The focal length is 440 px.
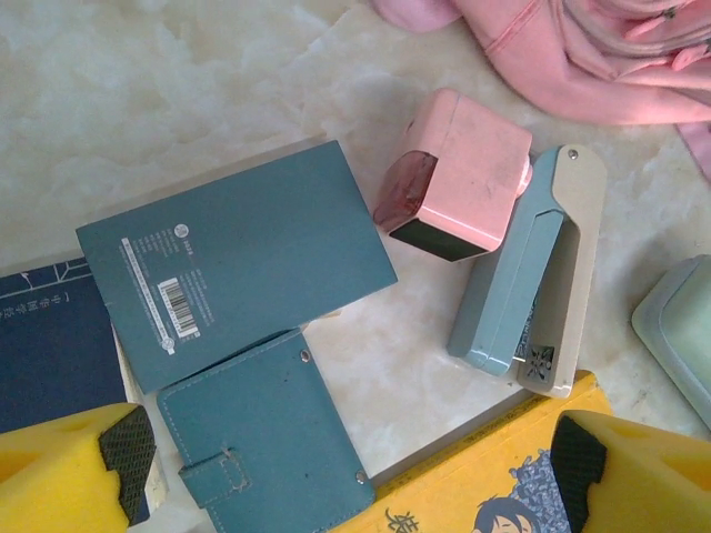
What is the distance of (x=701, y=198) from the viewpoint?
339mm

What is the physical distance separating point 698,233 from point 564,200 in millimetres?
160

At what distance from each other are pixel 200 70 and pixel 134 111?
4.5cm

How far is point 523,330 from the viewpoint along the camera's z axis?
25.9 centimetres

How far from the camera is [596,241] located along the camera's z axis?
0.854ft

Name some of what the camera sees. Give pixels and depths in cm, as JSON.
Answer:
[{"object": "pink box", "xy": [456, 178], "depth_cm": 22.7}, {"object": "grey-blue stapler", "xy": [533, 289], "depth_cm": 25.3}, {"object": "teal snap wallet", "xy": [267, 439], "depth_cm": 22.9}, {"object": "teal notebook", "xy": [233, 261], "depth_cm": 23.4}]

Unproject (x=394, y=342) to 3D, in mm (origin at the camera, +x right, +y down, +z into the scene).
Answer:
(28, 44, 265)

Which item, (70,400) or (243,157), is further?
(243,157)

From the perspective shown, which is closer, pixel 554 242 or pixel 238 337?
pixel 238 337

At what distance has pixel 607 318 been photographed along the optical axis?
0.30 m

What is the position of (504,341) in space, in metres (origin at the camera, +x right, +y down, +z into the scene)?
(0.088, 0.040, 0.246)

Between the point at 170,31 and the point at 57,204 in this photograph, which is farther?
the point at 170,31

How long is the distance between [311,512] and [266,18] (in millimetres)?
290

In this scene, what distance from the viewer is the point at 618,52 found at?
291 mm

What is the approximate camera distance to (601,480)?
7.8 centimetres

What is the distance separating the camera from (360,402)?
25.6cm

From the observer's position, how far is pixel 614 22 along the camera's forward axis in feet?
0.94

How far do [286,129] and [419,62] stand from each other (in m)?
0.10
